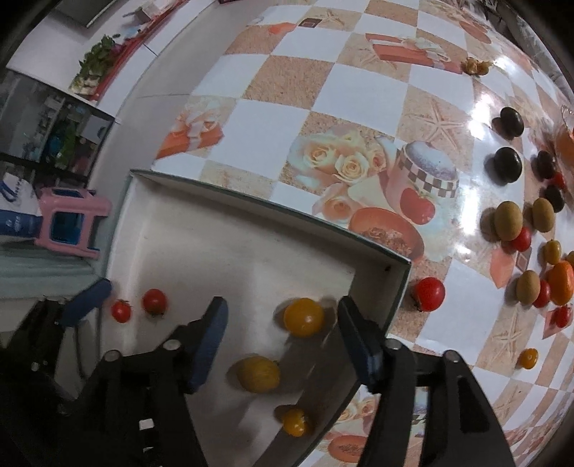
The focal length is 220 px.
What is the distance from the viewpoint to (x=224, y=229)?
0.502ft

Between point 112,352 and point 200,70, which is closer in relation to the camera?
point 112,352

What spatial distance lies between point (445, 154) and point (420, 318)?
11.7cm

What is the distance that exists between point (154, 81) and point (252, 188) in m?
1.598

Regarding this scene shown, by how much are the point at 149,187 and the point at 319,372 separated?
0.203 m

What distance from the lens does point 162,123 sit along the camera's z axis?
0.925 meters

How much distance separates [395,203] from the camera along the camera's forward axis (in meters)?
0.128

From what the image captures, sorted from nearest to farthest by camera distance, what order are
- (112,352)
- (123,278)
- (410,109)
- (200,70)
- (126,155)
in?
(112,352)
(410,109)
(123,278)
(200,70)
(126,155)

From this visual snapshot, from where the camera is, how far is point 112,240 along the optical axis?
0.150 m

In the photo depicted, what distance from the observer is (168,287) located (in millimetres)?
162

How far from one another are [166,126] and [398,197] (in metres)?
1.191

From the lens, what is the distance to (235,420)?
0.452 feet

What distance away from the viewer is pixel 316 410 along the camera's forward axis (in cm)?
12.5

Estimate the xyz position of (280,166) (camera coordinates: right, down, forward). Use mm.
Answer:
(-1, -55, 148)

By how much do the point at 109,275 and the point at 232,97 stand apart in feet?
0.639

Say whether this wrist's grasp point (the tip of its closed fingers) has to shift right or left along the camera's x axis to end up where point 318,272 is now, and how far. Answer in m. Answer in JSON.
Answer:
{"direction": "right", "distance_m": 0.021}

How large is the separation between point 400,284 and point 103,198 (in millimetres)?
1428

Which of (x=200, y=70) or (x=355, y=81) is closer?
(x=355, y=81)

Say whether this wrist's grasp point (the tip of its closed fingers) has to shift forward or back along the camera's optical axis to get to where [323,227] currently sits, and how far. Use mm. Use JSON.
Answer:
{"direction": "back", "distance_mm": 19}

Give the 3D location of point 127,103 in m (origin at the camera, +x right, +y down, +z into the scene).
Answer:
(-1.069, -0.974, 1.006)

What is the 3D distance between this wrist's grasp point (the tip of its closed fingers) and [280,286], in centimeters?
1.5

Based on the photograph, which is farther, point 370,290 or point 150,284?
point 150,284

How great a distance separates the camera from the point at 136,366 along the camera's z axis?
0.204ft

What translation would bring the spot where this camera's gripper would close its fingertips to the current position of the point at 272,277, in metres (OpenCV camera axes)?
(-0.007, -0.016, 0.013)

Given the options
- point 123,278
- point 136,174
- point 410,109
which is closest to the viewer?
point 410,109

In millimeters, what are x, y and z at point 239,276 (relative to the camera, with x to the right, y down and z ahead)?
(-29, 21, 147)

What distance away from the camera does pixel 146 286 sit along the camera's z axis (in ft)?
0.557
